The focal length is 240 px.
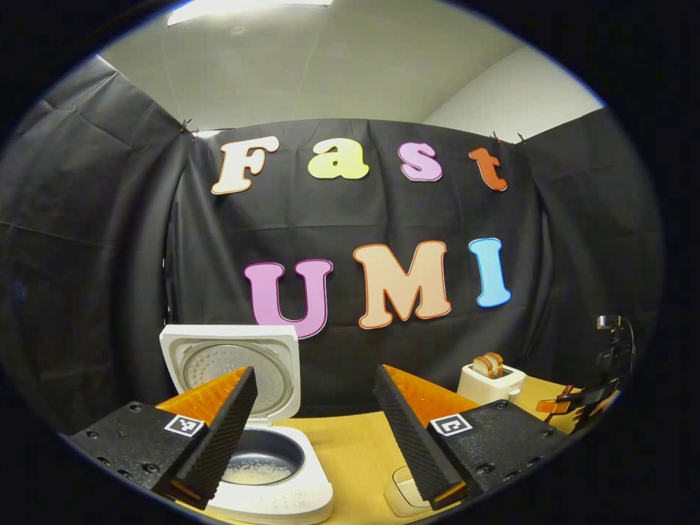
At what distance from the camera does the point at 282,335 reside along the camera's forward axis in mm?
325

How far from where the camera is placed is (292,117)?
153.3cm

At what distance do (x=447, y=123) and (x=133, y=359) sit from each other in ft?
7.951

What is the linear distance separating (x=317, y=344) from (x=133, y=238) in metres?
0.720

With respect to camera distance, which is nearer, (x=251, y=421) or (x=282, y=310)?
(x=251, y=421)

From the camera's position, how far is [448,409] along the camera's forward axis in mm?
86

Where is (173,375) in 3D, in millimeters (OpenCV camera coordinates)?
(-290, 224, 266)

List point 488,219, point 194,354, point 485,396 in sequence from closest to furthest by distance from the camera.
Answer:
point 194,354
point 485,396
point 488,219

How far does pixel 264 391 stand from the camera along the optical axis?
332mm

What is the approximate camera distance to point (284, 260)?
75.0 cm

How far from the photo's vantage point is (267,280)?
734 mm

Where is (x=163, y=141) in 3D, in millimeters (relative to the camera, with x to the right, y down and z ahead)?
(-708, -561, 575)

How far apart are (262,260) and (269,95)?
152.8 centimetres

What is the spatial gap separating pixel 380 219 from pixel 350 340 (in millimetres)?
462

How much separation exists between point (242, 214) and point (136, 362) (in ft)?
2.290

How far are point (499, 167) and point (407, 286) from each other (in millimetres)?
822

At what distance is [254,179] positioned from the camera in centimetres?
79.8

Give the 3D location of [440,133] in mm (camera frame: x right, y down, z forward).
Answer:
(444, -667, 864)

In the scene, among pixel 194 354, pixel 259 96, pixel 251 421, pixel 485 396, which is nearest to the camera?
pixel 194 354

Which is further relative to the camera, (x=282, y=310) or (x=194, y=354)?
(x=282, y=310)

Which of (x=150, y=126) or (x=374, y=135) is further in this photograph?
(x=374, y=135)

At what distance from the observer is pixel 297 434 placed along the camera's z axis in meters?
0.312

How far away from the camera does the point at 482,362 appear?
20.21 inches
